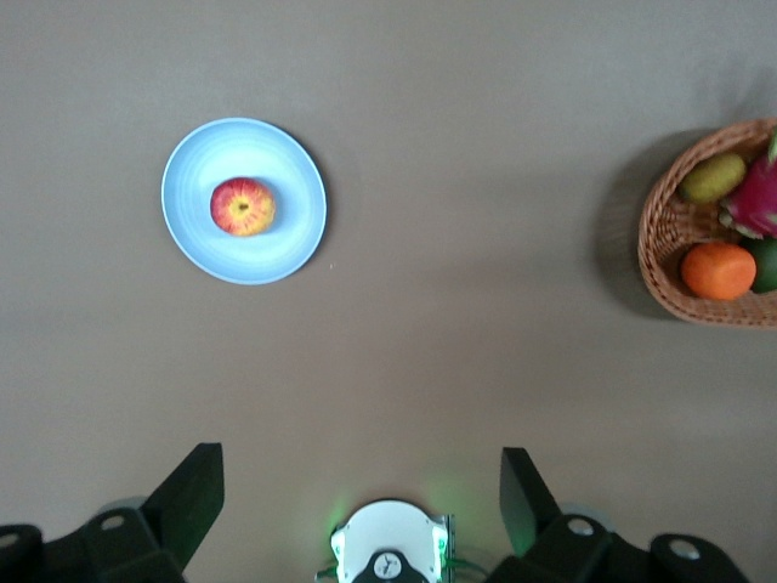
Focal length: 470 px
In the direction the fingers point, how far is the apple ahead of the jaws? I need it in cm. Just the number.
37.5
do i go right to grab the apple? (yes/no)
no
by how far is the apple above or below the gripper axis in the wrist cam image
I need it in cm. Just the number. Positive means down.
-13.7
